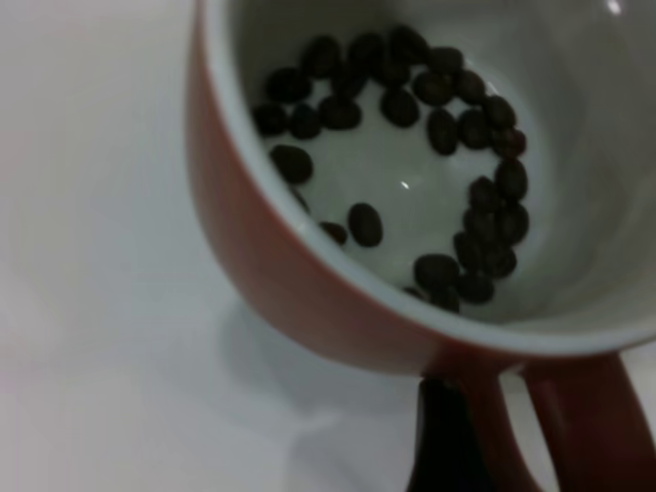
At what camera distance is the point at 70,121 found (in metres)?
0.164

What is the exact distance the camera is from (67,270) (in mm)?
159

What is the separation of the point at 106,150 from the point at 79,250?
0.090 ft

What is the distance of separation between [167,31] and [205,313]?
0.078m

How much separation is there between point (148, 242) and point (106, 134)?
31mm

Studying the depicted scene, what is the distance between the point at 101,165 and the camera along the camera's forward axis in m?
0.164

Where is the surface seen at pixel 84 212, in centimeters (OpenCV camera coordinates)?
(-6.1, -1.0, 16.2)

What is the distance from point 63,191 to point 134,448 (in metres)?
0.068

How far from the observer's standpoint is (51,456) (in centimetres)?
15.5

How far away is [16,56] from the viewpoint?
164 mm

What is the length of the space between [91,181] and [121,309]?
0.112 feet

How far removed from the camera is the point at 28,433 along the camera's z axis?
0.154 metres

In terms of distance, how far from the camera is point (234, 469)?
16.0 cm

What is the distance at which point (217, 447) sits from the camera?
0.526ft

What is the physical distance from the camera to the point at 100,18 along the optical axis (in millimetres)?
170

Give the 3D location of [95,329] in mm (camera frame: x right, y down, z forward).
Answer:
(-57, 20, 159)

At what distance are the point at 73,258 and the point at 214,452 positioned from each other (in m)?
0.061

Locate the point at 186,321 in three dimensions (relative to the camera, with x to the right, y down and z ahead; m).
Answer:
(-0.035, 0.018, 0.162)
